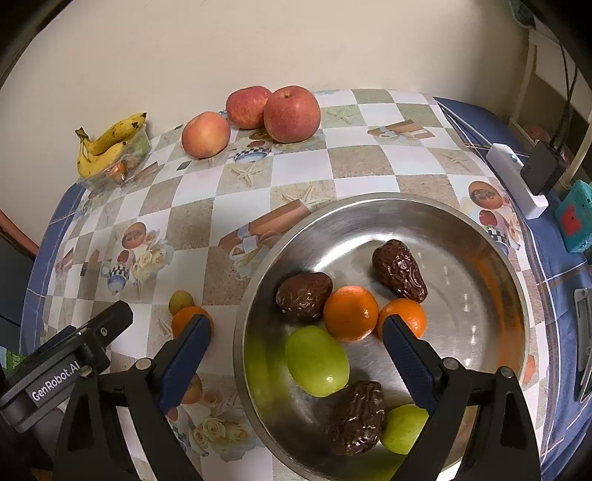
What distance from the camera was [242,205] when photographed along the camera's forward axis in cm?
23.2

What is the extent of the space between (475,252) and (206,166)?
0.333 metres

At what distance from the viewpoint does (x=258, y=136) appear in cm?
30.3

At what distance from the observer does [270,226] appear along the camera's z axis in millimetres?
217

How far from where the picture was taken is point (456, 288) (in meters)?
0.160

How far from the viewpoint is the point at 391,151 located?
0.763 ft

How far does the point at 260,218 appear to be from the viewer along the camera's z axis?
221mm

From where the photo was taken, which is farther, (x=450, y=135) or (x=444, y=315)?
(x=450, y=135)

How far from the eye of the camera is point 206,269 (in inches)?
8.32

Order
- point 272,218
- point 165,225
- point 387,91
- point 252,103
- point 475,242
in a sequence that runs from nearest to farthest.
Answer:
point 475,242, point 272,218, point 165,225, point 252,103, point 387,91

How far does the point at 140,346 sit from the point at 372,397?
0.222 m

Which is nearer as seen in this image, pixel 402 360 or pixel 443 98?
pixel 402 360

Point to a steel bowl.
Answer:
(492,266)

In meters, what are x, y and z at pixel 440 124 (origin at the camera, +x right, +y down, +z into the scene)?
(0.231, -0.207, 0.262)

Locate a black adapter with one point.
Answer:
[542, 167]

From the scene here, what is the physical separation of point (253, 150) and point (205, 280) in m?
0.185

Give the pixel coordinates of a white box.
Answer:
(518, 181)

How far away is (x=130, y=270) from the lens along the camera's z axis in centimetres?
23.0

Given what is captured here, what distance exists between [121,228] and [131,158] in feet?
0.524

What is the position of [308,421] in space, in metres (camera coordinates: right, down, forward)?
(0.010, 0.123, 0.134)
